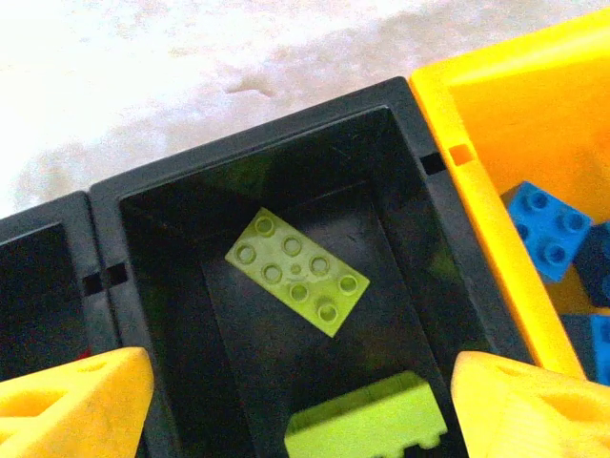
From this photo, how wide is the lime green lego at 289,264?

I'd say 0.031 meters.

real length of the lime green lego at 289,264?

It measures roughly 0.062 meters.

